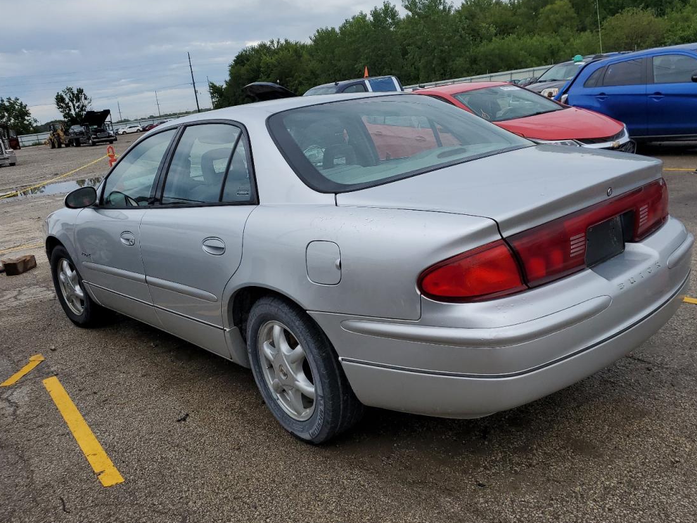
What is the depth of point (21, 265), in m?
7.35
